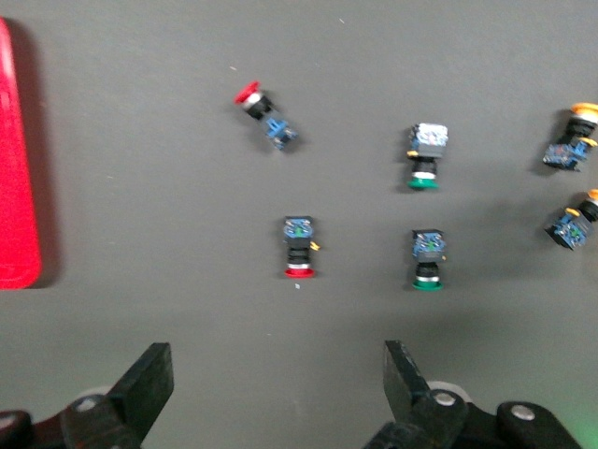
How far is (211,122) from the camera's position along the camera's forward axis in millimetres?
455

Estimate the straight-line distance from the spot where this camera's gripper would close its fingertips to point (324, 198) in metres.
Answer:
0.331

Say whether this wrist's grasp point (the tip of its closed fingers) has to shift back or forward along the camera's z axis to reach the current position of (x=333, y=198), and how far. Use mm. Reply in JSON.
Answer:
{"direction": "forward", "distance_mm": 313}

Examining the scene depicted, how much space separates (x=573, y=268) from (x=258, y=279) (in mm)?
441

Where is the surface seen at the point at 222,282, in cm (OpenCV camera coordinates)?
(-10.8, 7.3, 49.5)

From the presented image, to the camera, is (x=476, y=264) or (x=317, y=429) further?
(x=317, y=429)

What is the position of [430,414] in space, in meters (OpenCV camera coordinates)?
(0.035, 0.051, 0.098)

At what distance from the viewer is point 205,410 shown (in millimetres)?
529

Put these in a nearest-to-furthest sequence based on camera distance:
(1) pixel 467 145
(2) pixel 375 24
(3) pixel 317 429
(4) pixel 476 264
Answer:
(2) pixel 375 24 → (1) pixel 467 145 → (4) pixel 476 264 → (3) pixel 317 429

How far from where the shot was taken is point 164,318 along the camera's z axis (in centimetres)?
50.2

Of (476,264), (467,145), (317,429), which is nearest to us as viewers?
(467,145)

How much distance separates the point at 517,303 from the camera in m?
0.512

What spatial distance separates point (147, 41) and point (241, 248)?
0.915 ft

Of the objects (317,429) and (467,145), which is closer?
(467,145)

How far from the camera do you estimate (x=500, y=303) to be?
1.676 feet

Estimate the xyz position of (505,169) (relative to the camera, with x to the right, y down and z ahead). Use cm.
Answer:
(26.9, -7.8, 47.6)

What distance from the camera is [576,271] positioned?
505mm

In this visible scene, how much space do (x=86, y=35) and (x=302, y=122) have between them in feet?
0.912

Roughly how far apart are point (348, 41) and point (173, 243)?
34.1 cm

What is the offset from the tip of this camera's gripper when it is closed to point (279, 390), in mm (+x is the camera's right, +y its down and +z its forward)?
(-22, 174, 362)

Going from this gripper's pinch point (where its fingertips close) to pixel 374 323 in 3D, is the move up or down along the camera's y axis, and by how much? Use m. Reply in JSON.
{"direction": "down", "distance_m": 0.071}

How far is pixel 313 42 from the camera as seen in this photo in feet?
1.445

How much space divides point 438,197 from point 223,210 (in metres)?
0.285

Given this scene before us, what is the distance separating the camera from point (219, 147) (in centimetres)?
46.1

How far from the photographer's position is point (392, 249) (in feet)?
1.614

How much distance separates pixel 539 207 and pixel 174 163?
48.9cm
